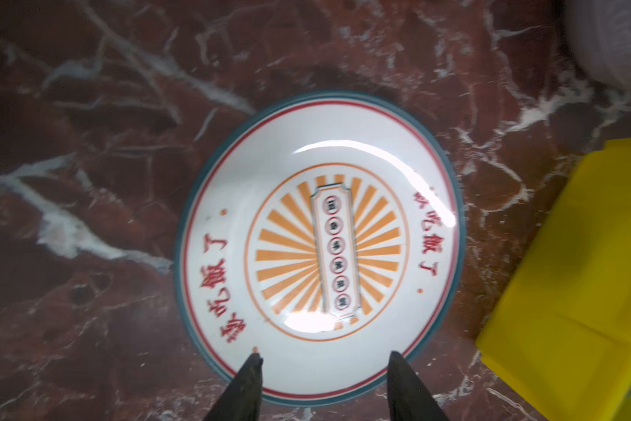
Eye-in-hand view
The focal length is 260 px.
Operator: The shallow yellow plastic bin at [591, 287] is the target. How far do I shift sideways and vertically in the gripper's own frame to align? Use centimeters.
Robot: Move 20.8cm to the right and 4.5cm down.
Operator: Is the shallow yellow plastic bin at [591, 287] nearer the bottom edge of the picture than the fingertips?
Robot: No.
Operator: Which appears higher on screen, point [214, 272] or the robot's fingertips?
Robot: In the image, point [214, 272] appears higher than the robot's fingertips.
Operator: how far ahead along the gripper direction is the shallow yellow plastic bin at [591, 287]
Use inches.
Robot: 3.5in.
